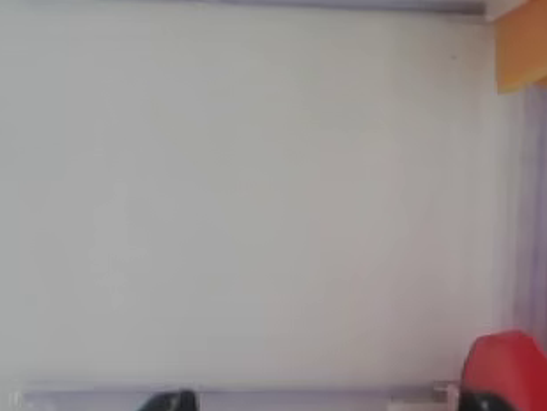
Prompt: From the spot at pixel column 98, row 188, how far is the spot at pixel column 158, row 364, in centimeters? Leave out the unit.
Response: 5.6

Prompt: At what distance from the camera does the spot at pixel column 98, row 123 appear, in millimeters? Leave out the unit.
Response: 262

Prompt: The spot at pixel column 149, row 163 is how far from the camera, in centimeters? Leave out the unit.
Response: 26.3

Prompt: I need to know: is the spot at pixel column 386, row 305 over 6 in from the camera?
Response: yes

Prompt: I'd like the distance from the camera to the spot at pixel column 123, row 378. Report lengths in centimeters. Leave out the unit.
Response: 26.6

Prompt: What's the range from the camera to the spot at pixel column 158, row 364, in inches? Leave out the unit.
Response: 10.5

